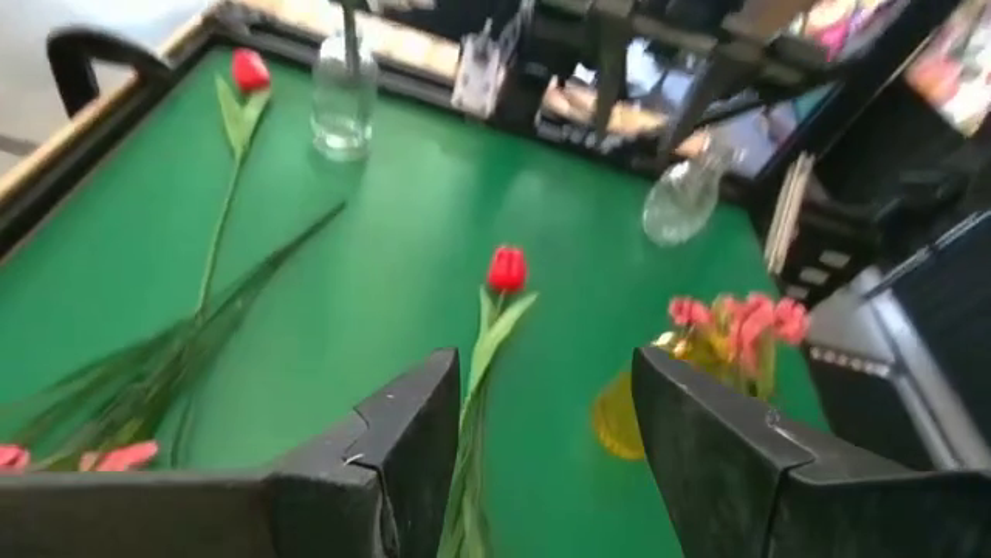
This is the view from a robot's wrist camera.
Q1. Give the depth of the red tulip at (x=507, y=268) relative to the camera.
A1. The red tulip at (x=507, y=268) sits about 0.461m away.

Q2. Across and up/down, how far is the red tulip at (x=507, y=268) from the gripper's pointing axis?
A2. Move 0.006m to the left and 0.089m down.

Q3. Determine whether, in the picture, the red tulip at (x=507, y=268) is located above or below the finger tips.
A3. The red tulip at (x=507, y=268) appears above the finger tips in the picture.

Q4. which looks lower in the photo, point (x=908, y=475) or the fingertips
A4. In the photo, point (x=908, y=475) appears lower than the fingertips.

